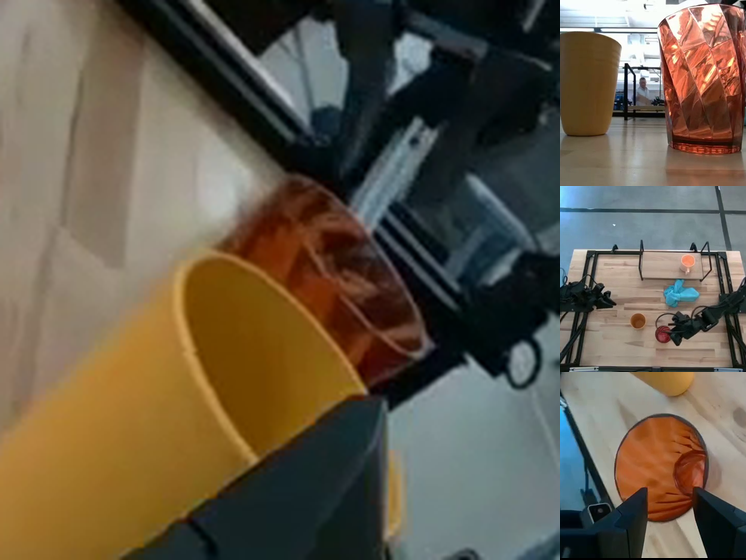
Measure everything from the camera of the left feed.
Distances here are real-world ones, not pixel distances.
(1) Distance from the spot at pixel 22,228 to the spot at pixel 32,83? Reply in plain English.
Solution: approx 0.122 metres
(2) Find the distance between the spot at pixel 200,509 and the camera. Reply in plain English.
Solution: The depth is 0.081 metres.
(3) From where the camera is, is the spot at pixel 206,19 the more distant one compared to the spot at pixel 29,326? (Y/N)
Solution: Y.
(4) How much distance separates the camera from the spot at pixel 32,83? Reply in plain English.
Solution: Approximately 0.551 metres.
